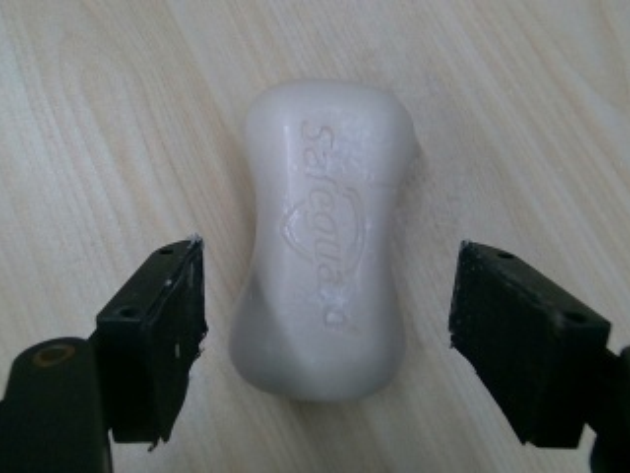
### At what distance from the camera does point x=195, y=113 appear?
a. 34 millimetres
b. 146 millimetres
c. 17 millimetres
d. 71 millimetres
b

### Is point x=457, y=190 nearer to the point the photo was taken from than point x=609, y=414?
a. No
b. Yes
a

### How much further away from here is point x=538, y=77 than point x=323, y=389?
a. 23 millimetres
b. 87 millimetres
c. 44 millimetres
c

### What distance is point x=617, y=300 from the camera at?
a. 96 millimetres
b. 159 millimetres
b

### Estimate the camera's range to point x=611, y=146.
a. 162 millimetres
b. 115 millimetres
a

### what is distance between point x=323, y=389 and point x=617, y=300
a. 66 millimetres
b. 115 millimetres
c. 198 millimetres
b

